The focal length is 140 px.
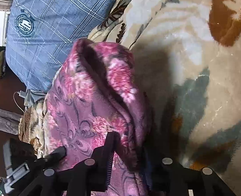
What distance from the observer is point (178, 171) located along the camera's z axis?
6.7 cm

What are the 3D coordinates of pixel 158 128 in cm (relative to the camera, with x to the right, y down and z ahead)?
(3.6, 2.8, 12.2)

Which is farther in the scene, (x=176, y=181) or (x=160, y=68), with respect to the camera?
(x=160, y=68)

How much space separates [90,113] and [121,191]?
7.8 centimetres

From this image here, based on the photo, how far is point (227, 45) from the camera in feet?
0.256

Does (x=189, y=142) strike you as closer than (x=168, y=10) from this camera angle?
Yes

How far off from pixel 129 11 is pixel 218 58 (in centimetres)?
22.1

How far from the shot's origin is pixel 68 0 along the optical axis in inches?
12.19

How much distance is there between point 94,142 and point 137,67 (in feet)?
0.322

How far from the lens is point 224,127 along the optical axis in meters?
0.073

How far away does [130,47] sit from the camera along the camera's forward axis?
20.0 cm

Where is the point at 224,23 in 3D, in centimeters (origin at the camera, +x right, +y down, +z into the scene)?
(8.9, -6.6, 7.8)

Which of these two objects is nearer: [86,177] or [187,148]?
[86,177]

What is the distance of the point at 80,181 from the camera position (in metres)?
0.061

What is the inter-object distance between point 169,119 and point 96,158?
7.1 centimetres

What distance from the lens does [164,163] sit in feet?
0.249

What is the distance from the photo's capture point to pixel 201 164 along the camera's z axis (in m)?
0.081
